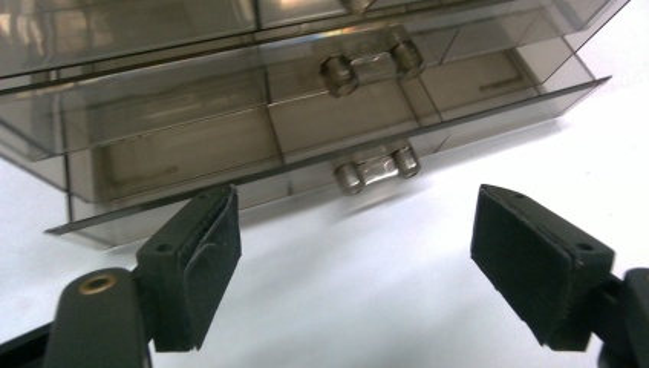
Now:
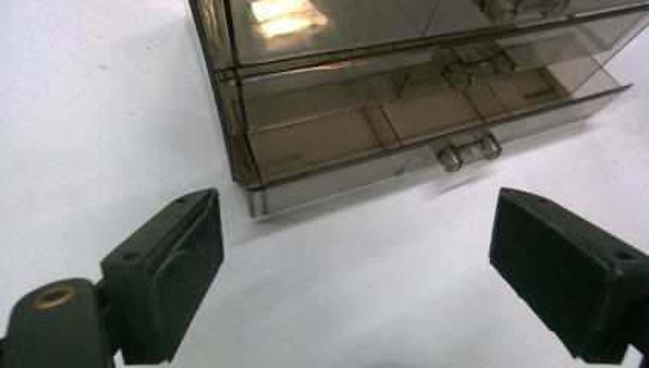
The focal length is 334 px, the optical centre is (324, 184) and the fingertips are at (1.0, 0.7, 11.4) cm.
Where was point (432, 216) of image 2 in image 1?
[339, 241]
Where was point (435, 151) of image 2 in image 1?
[333, 167]
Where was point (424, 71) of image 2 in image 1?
[293, 70]
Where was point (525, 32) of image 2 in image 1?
[454, 11]
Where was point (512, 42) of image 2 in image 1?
[429, 24]
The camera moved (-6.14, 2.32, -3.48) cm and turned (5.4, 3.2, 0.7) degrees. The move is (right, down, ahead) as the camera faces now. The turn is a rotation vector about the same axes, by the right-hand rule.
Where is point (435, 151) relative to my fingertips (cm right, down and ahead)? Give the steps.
Match in image 1: (333, 167)
Lens distortion: small
With the camera's turn undone = (333, 167) rotated by (-5.4, -3.2, -0.7) degrees = (314, 199)
Disparity in x = 314 - 435 = -121 px
Pixels from centre = 314 - 324 = -10 px
Depth = (focal length * move right - pixels from centre * move ahead) / disparity = (334 * (-6.14) - (-10) * (-3.48)) / (-121) = (-2050.76 - 34.8) / (-121) = -2085.56 / (-121) = 17.2 cm
Right of the camera = (x - centre x) * depth / focal length = (435 - 324) * 17.2 / 334 = 5.7 cm
Down from the camera = (y - centre y) * depth / focal length = (151 - 184) * 17.2 / 334 = -1.7 cm
From the fingertips = (right, down, depth) - fingertips = (5.7, -1.7, 17.2) - (1.0, 0.7, 11.4) = (4.7, -2.4, 5.8) cm
Between the fingers? no
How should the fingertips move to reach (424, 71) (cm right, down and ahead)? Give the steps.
Match in image 1: (293, 70)
Lens distortion: small
With the camera's turn undone = (293, 70) rotated by (-5.4, -3.2, -0.7) degrees = (274, 104)
Disparity in x = 274 - 424 = -150 px
Pixels from centre = 274 - 324 = -50 px
Depth = (focal length * move right - pixels from centre * move ahead) / disparity = (334 * (-6.14) - (-50) * (-3.48)) / (-150) = (-2050.76 - 174) / (-150) = -2224.76 / (-150) = 14.8 cm
Right of the camera = (x - centre x) * depth / focal length = (424 - 324) * 14.8 / 334 = 4.4 cm
Down from the camera = (y - centre y) * depth / focal length = (71 - 184) * 14.8 / 334 = -5.0 cm
From the fingertips = (right, down, depth) - fingertips = (4.4, -5.0, 14.8) - (1.0, 0.7, 11.4) = (3.4, -5.7, 3.4) cm
Between the fingers? no
